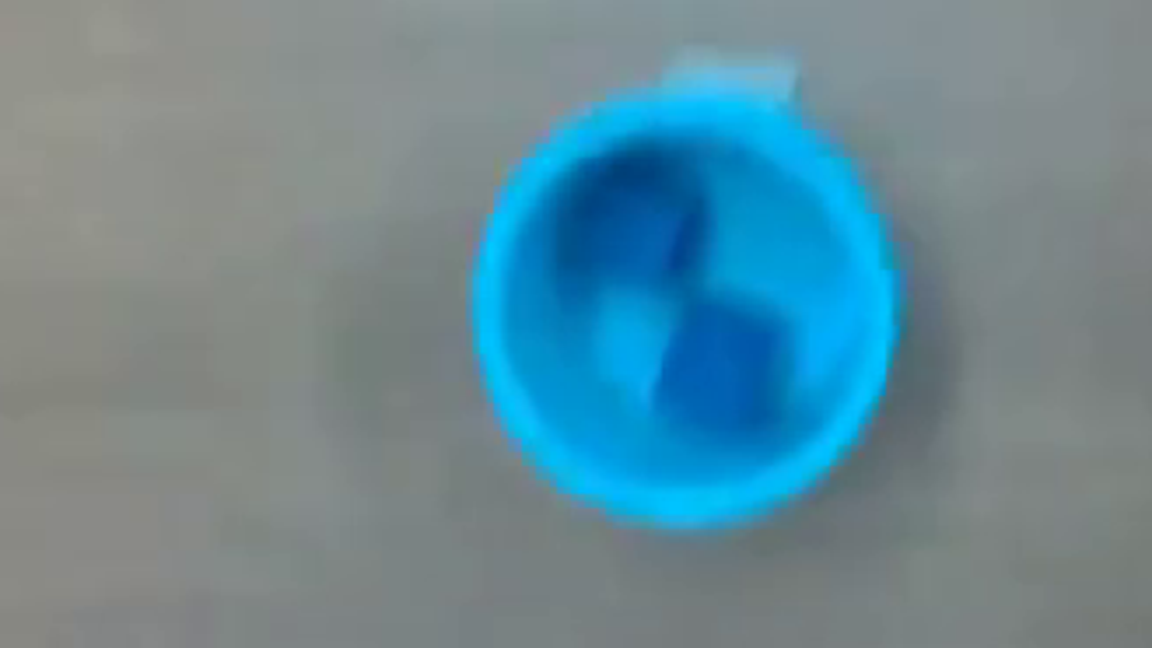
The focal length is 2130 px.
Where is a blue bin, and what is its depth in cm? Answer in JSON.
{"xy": [688, 292], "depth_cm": 56.5}
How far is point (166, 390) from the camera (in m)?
0.606
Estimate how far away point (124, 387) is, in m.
0.608
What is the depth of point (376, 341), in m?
0.591
